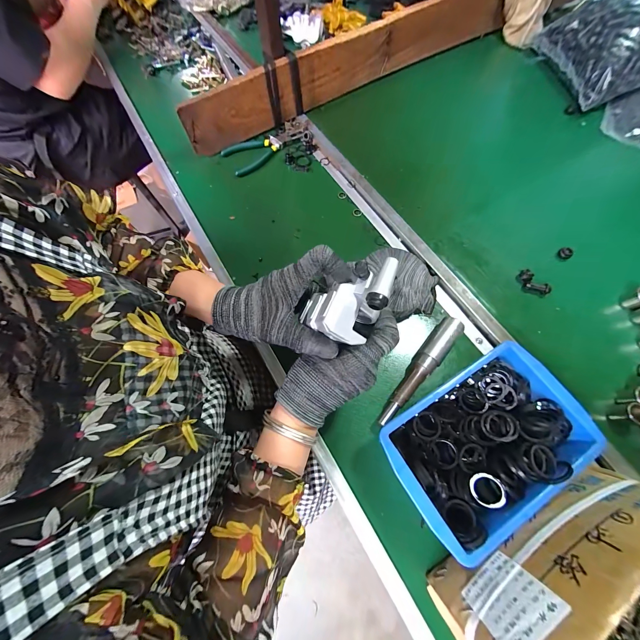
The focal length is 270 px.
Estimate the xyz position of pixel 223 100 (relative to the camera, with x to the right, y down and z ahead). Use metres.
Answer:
(-0.163, -0.370, 0.453)

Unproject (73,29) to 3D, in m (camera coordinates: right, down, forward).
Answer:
(-0.546, -0.645, 0.597)

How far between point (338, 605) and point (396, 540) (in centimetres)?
82.2

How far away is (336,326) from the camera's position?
228 mm

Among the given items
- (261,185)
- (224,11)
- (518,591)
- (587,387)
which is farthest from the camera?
(224,11)

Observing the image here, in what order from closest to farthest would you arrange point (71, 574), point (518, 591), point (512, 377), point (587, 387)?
point (71, 574) → point (518, 591) → point (512, 377) → point (587, 387)

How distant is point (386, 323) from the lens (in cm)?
25.1

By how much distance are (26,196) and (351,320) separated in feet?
0.87

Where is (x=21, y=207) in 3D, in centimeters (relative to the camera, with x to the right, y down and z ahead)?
(-21.3, -8.0, 19.2)

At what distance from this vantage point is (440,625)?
271 mm

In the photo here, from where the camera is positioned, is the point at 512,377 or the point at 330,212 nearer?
the point at 512,377

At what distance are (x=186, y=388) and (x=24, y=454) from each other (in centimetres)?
10.3

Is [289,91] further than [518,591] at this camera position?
Yes

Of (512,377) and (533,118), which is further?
(533,118)

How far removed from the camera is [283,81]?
483mm

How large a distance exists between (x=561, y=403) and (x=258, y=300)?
0.34 metres

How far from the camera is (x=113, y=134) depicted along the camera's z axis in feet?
2.37

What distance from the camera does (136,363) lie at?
0.662ft

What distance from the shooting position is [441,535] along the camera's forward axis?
252 mm

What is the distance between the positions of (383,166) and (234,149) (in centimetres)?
30.1

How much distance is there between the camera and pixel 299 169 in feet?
1.66

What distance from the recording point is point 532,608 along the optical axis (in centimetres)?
18.6

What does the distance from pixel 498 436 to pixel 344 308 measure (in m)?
0.23
